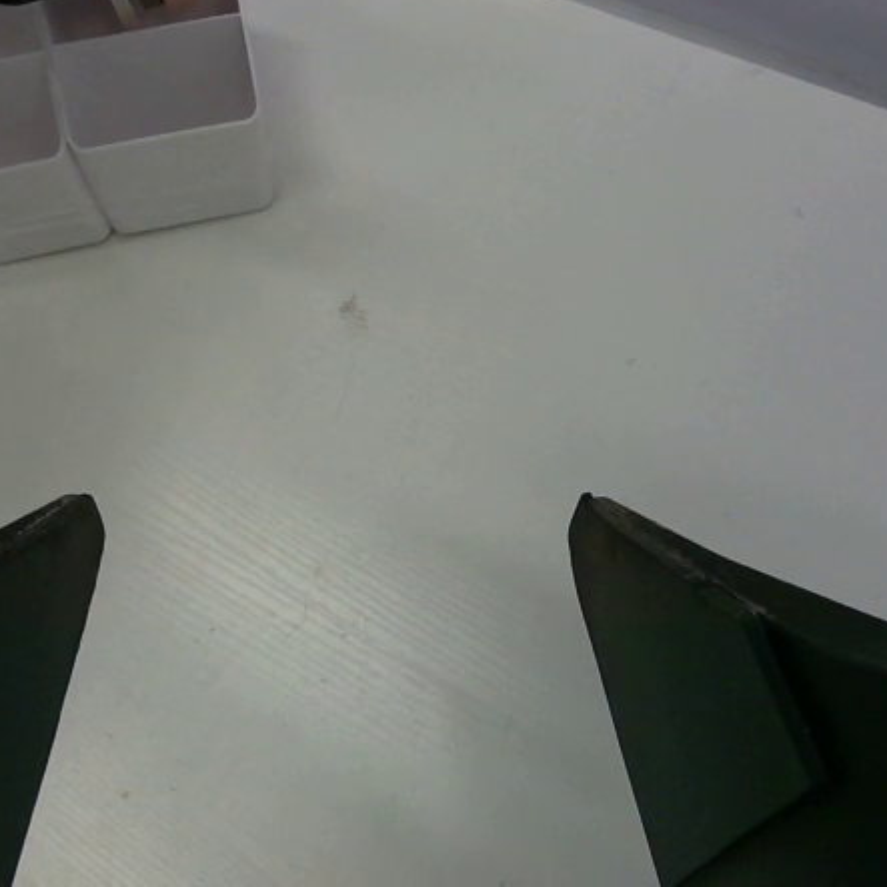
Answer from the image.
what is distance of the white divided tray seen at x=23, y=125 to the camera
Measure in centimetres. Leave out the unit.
38.6
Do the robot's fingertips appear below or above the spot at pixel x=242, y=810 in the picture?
above
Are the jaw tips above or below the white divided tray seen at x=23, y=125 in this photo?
below
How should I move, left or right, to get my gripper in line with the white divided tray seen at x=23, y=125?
left
